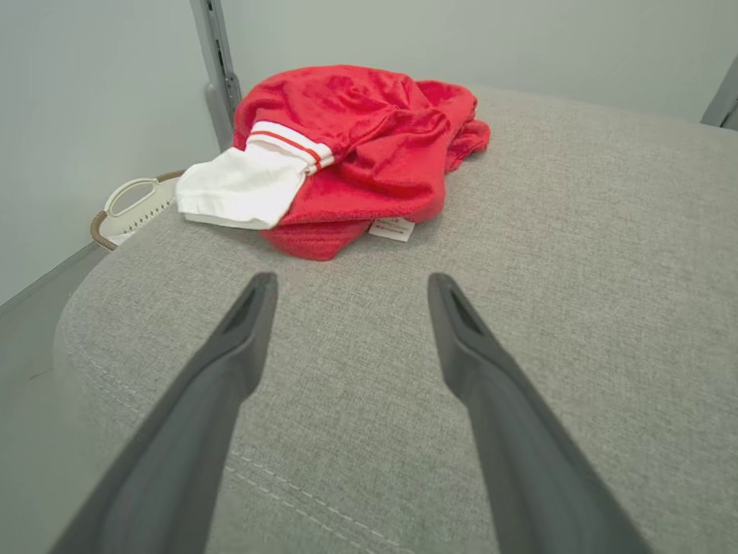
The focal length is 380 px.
Operator: Which sits closer to the camera, the point at column 591, row 56 or the small white label at column 392, row 228, in this frame?
Robot: the small white label at column 392, row 228
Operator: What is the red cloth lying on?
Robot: The red cloth is lying on a grey fabric-covered surface.
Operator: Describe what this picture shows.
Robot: Two gripper fingers reach over a grey padded fabric surface with crumpled red and white cloth near its back edge, in front of a pale wall.
Operator: The point at column 366, row 75 and the small white label at column 392, row 228: distance? Roughly is fine.
Robot: ~6 in
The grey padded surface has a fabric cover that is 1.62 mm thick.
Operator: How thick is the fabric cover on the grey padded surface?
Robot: 1.62 mm
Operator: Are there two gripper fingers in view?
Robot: Yes, there are two.
Operator: Tell which is farther away: the point at column 323, row 373 or the point at column 302, row 479.
Robot: the point at column 323, row 373
Operator: Which sits closer to the camera, the point at column 280, row 499 or the point at column 437, row 265, in this frame?
Robot: the point at column 280, row 499
